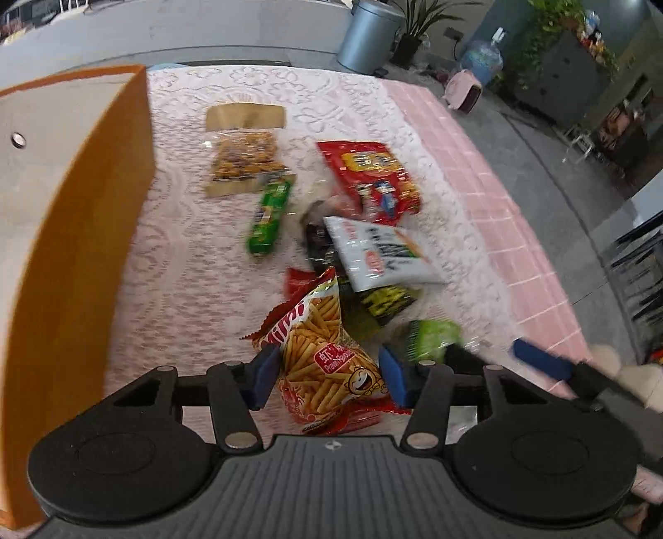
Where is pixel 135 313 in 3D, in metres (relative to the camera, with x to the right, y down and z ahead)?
(-0.146, 0.026, 0.195)

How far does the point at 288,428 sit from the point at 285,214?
17.9cm

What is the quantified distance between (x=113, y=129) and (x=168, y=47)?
1.500 metres

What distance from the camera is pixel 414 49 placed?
57.47 inches

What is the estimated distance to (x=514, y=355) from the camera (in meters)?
0.199

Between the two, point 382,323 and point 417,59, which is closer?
point 382,323

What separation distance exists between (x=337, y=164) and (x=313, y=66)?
1.301 metres

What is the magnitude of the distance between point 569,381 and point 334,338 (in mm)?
174

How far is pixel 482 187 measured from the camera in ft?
1.322

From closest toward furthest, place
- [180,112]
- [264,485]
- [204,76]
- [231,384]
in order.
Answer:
[264,485], [231,384], [180,112], [204,76]

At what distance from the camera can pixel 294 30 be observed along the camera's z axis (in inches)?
46.26

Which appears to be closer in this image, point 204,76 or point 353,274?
point 353,274

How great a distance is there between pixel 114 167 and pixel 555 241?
5.262 feet

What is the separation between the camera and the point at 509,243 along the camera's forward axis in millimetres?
363

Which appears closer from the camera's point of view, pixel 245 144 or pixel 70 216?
pixel 70 216

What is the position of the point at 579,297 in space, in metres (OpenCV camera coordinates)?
(1.126, 0.092, 1.082)

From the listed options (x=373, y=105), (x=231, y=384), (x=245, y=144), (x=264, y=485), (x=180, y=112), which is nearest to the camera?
(x=264, y=485)

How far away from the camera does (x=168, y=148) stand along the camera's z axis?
0.271 meters

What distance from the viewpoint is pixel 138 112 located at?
0.566 feet

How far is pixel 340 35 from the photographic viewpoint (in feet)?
4.117

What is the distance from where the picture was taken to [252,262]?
0.796ft

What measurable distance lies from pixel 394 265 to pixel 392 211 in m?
0.073

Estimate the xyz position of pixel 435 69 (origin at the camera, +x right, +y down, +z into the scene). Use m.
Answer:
(0.682, -1.386, 1.641)
